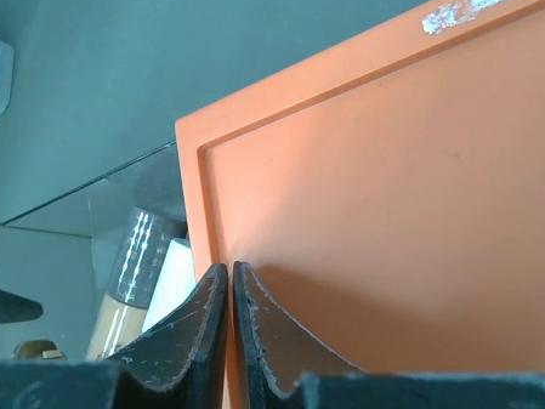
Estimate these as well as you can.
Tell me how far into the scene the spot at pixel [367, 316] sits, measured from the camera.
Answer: Looks like 13.5cm.
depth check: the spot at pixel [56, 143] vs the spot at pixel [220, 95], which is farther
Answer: My answer is the spot at pixel [56, 143].
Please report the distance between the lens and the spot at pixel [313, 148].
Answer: About 15.2cm from the camera.
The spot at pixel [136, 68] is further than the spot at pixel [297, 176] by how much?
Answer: It's 22.9cm deeper.
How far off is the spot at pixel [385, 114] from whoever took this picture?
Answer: 14.3cm from the camera.
